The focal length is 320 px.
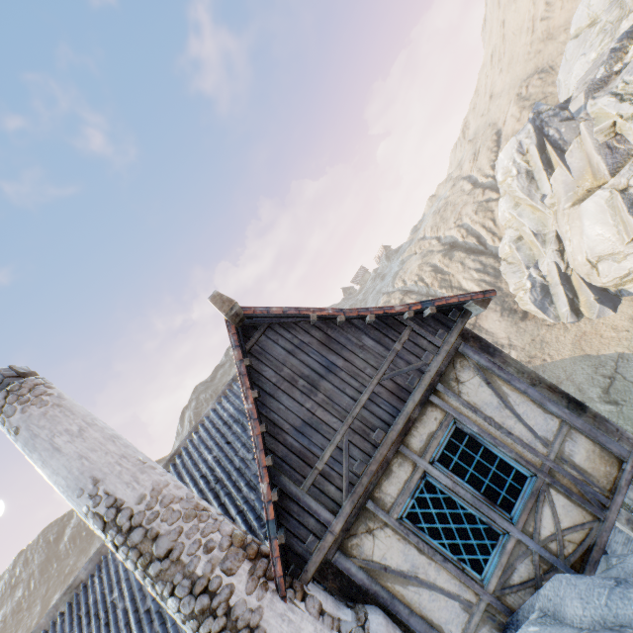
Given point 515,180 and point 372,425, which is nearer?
point 372,425

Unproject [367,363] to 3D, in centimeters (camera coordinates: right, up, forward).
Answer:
(75, -69, 468)

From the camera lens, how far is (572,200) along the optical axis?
75.4 ft

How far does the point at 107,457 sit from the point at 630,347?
25.0 metres

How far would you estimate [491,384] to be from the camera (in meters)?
4.77

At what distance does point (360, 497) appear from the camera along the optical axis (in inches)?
163

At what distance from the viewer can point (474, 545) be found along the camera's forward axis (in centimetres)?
420

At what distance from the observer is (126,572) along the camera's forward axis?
579 cm

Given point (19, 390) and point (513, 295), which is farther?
point (513, 295)

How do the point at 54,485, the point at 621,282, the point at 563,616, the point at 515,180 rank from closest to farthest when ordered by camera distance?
the point at 563,616 → the point at 54,485 → the point at 621,282 → the point at 515,180

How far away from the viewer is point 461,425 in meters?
4.62

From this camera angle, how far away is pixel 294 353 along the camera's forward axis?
4703 mm

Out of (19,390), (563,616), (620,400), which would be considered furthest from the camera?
(620,400)

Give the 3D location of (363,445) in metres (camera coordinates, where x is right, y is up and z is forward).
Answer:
(0.65, -1.78, 4.37)

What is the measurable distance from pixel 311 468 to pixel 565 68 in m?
41.4

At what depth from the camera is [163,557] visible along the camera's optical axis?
3.60 metres

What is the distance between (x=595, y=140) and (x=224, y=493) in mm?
29452

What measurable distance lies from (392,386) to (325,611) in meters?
2.78

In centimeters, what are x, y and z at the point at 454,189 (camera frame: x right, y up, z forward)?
(2253, 2076, 5169)

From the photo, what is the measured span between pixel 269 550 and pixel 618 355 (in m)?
23.2

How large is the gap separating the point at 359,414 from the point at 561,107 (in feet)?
101

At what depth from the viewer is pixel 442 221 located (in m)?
49.0

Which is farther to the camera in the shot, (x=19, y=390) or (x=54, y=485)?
(x=19, y=390)
